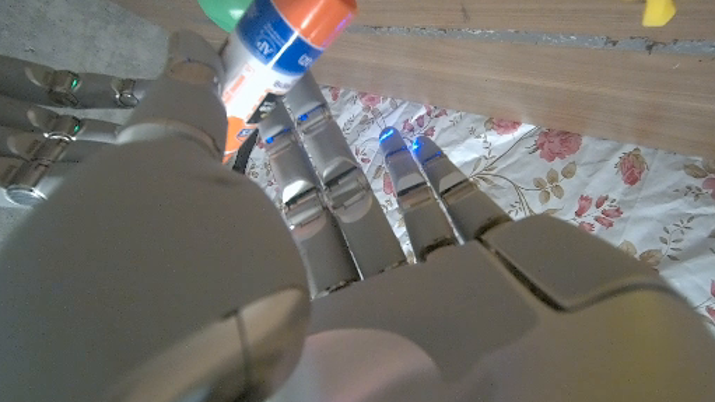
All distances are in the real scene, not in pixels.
Say how far the spot at (466, 172) is from the spot at (322, 80). A rough figure will do. Write numbers in words.
thirty-seven centimetres

Say how far the spot at (86, 7) is from the spot at (665, 41). A rough figure will do. Write numbers in words.
ninety-one centimetres

Say how far the spot at (505, 139) is from the spot at (25, 53). A rough figure will do. Write numbers in words.
eighty-seven centimetres

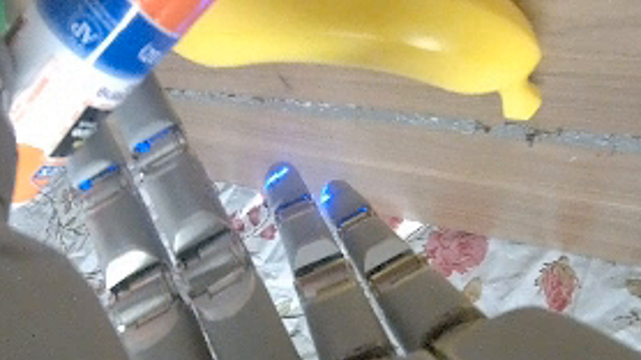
Say how far the spot at (356, 303) is from the spot at (554, 241). A rough figure will do. Write numbers in words.
forty-two centimetres

Say how far the spot at (356, 123) is from the spot at (425, 19). A rough figure will do. Write numbers in words.
sixteen centimetres

Say how far the spot at (529, 275) is from the spot at (353, 86). A rough figure will do. Write numbers in words.
thirty-one centimetres

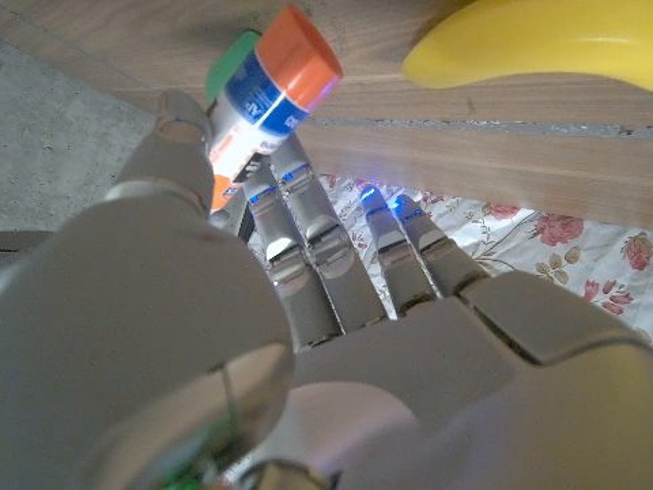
Say how far the spot at (604, 244) is from the spot at (245, 26). A rough figure will do. Write numbers in words.
fifty-one centimetres

Say how far the spot at (396, 147) is from the spot at (421, 109). A rough figure will do. Write numbers in words.
twelve centimetres

Say how far the spot at (612, 203) is from the spot at (249, 33). A rough figure will do. Write numbers in words.
forty-three centimetres

